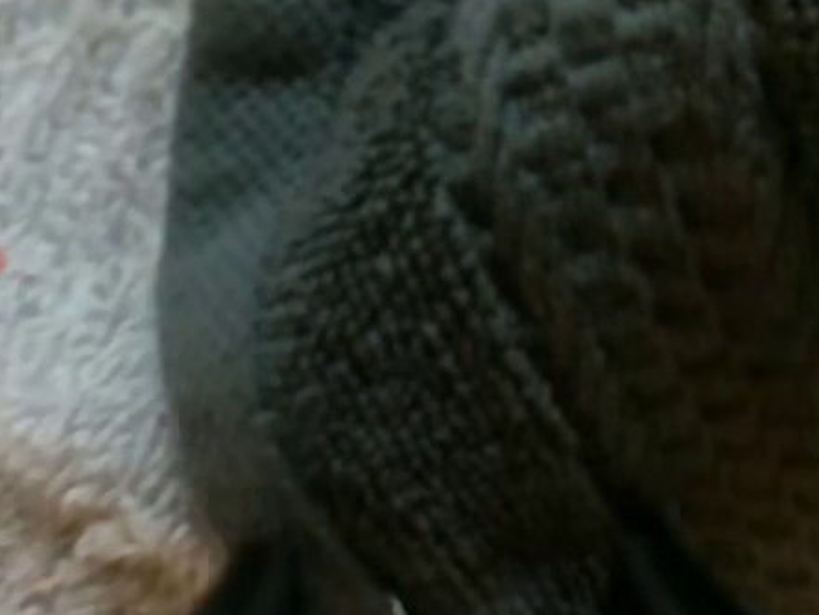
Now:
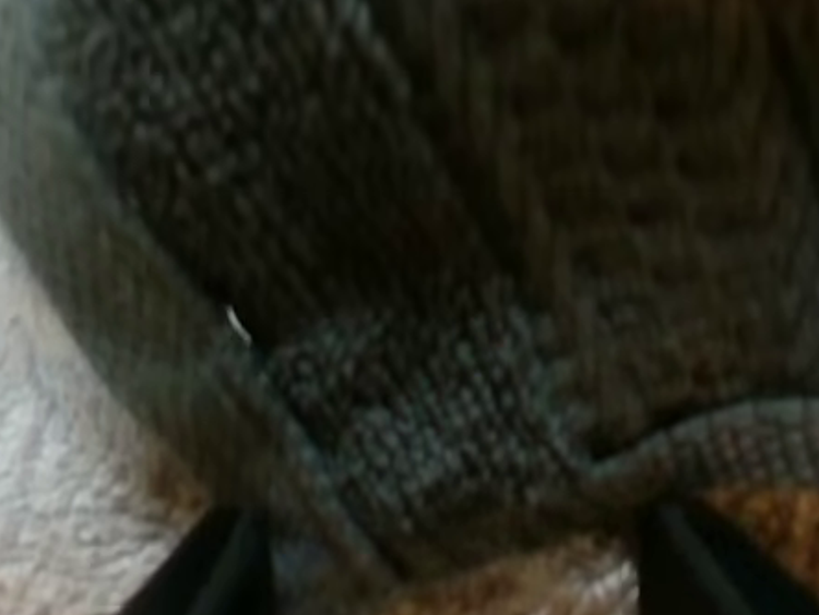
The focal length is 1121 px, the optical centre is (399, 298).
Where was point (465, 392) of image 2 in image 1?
out of view
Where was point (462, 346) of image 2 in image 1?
out of view
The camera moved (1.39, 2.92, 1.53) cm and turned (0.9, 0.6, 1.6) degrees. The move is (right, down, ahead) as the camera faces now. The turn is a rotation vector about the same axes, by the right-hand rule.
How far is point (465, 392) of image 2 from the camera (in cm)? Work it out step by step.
Match in image 1: out of view, so can't triangulate
Depth ≈ 9.8 cm
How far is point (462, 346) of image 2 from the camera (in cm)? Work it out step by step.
Match in image 1: out of view, so can't triangulate
Depth ≈ 9.6 cm
